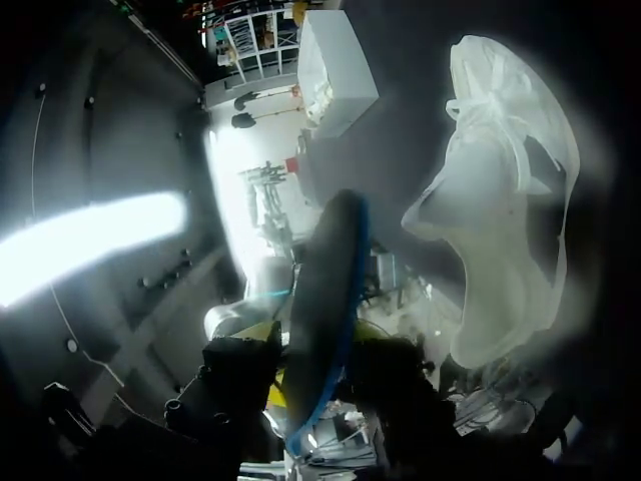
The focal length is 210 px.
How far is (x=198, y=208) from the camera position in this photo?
13.903 feet

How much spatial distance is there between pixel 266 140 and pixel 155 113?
8.363 feet

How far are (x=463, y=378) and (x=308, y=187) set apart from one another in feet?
7.305

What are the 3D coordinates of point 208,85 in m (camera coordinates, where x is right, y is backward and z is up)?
(-2.605, -3.687, 3.911)

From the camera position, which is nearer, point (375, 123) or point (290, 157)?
point (375, 123)

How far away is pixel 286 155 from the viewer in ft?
14.188

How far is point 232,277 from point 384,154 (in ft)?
15.811

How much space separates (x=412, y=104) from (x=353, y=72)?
0.162 meters

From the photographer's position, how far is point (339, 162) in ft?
2.678

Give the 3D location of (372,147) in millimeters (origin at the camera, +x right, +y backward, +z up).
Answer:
(144, -472, 235)

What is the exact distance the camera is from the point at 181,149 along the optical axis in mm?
3650

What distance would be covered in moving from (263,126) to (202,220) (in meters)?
2.538

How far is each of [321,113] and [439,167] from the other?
13.43 inches

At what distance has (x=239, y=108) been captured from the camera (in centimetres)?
391.8

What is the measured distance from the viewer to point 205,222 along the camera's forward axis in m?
4.396

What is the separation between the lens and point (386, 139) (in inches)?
15.38

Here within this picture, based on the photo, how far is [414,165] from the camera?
0.323 m

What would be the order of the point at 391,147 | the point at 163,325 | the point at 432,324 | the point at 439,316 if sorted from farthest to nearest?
the point at 163,325
the point at 432,324
the point at 439,316
the point at 391,147

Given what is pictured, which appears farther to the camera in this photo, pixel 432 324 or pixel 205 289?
pixel 205 289

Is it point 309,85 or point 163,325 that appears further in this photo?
point 163,325

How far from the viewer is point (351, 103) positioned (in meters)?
0.378

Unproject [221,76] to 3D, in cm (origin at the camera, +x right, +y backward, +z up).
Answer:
(-224.9, -361.9, 407.7)

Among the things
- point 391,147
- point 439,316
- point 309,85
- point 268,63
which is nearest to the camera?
point 391,147
